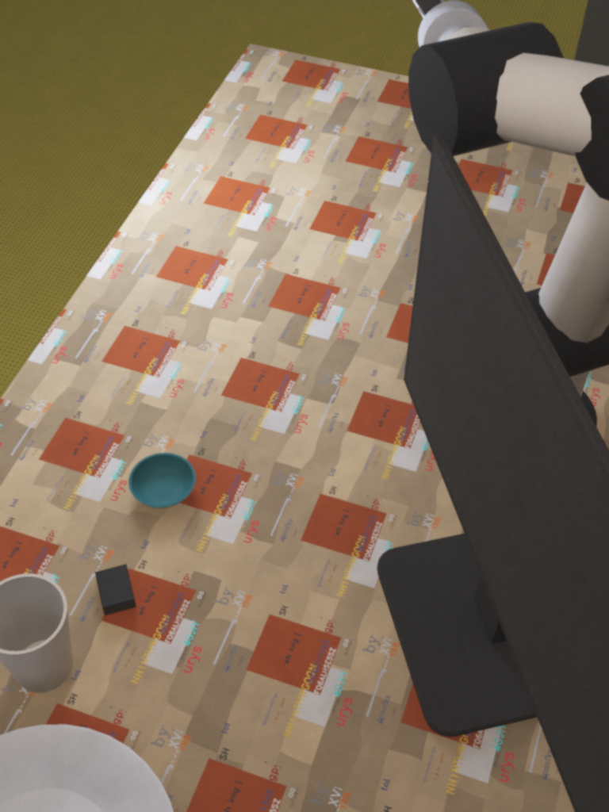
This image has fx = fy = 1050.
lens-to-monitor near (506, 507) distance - 93.9 centimeters
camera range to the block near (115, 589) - 112.6 centimeters
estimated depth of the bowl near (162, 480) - 123.4 centimeters
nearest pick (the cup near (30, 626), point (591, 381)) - The cup near (30, 626)
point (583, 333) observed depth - 109.1 centimeters
